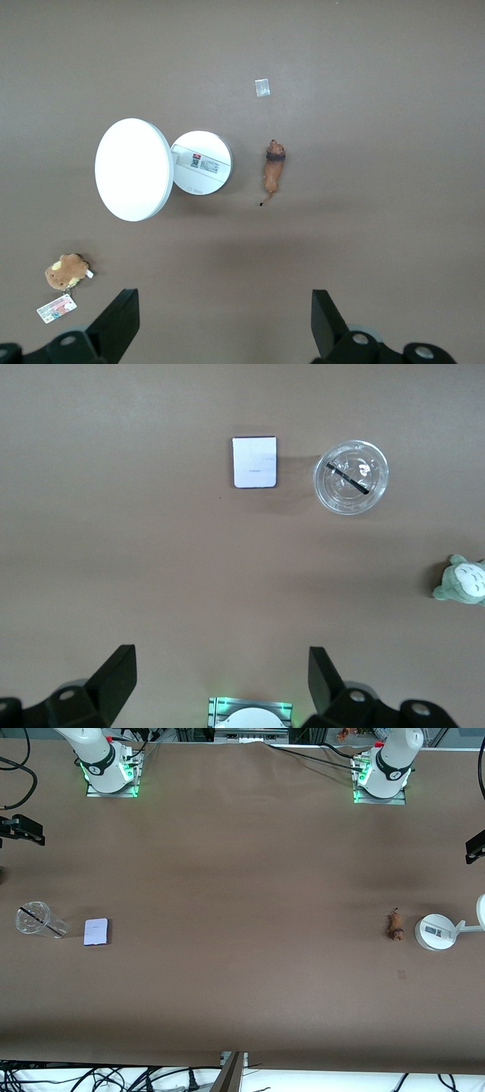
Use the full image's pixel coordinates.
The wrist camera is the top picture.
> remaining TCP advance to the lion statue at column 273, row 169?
Around 34.7 cm forward.
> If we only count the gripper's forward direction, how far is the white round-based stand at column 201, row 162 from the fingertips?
Around 38.3 cm forward.
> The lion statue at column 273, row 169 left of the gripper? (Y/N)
N
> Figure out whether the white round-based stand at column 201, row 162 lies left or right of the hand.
Left, I think.
